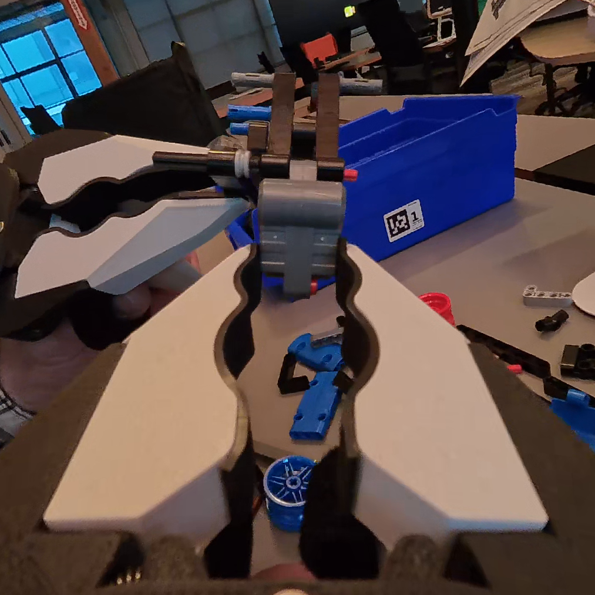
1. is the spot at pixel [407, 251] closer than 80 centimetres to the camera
yes
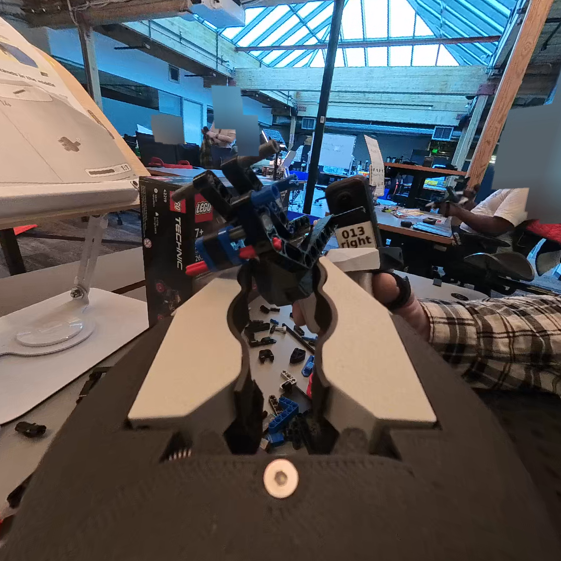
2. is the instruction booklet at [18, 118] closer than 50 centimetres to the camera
yes
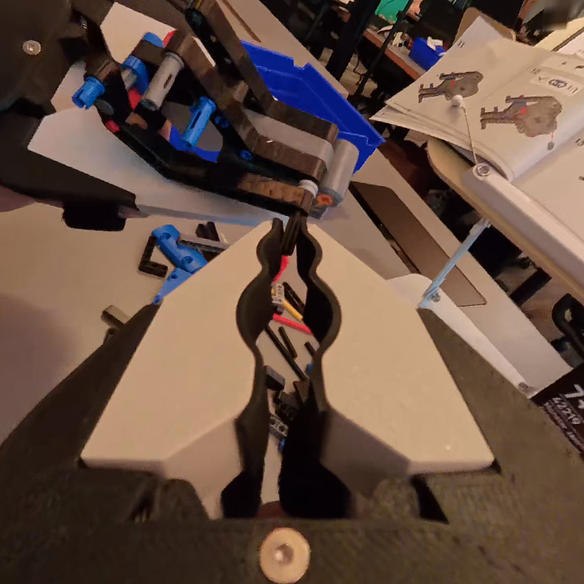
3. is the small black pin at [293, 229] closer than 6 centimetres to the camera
no
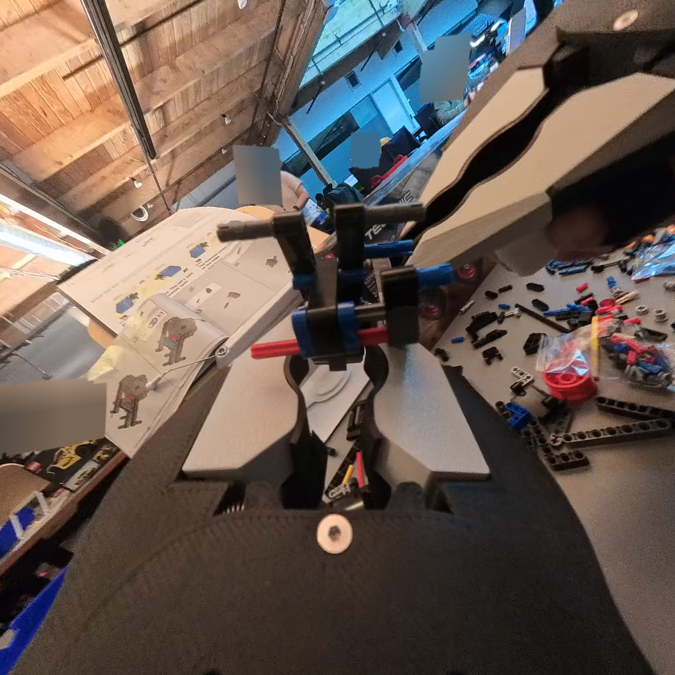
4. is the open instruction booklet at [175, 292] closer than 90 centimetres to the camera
yes
